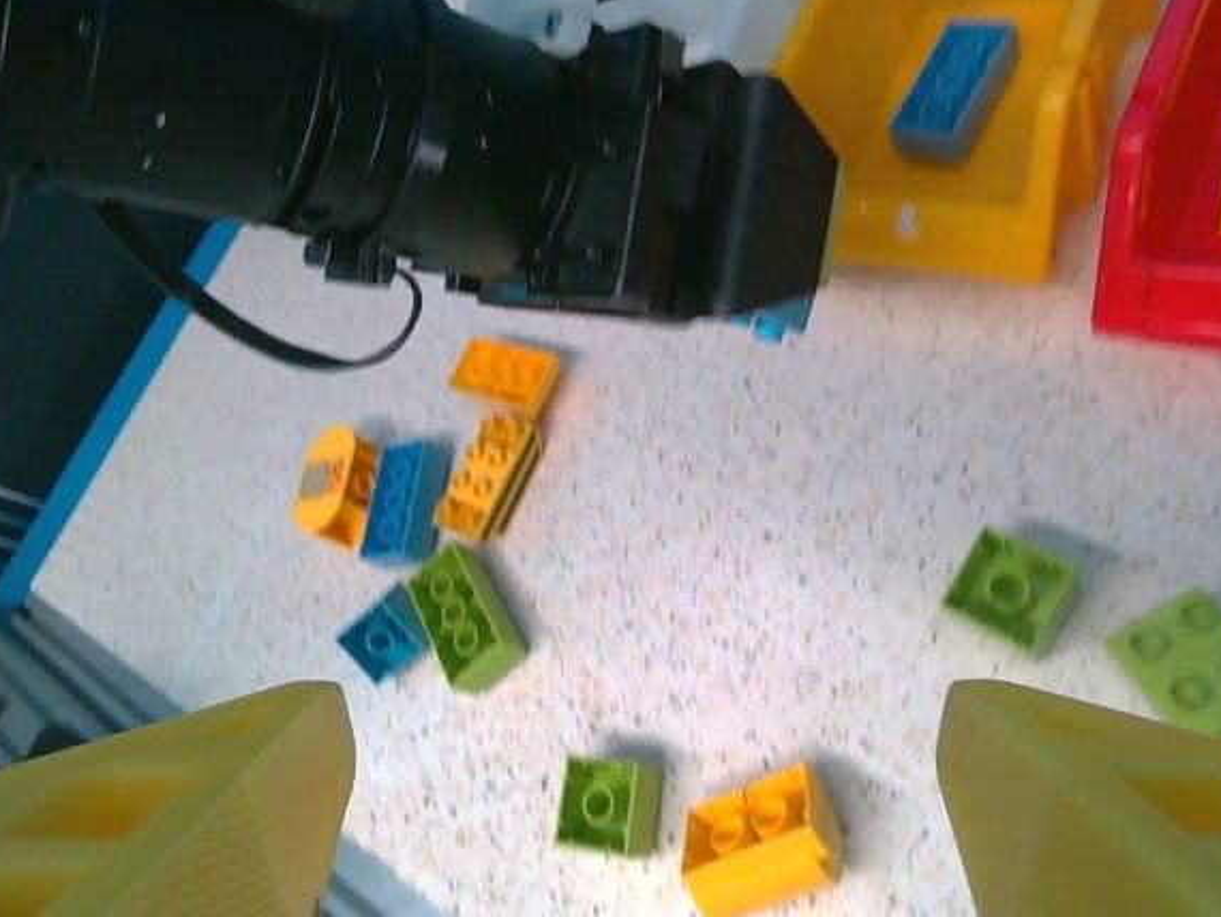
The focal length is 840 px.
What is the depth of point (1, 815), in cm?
6.3
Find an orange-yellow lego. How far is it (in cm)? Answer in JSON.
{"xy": [763, 843], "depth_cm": 27.5}
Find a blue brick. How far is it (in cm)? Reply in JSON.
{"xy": [950, 103], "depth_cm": 36.2}
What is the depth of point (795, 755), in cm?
30.1
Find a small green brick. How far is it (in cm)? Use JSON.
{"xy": [1016, 590], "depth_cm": 27.0}
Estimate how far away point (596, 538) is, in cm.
38.6
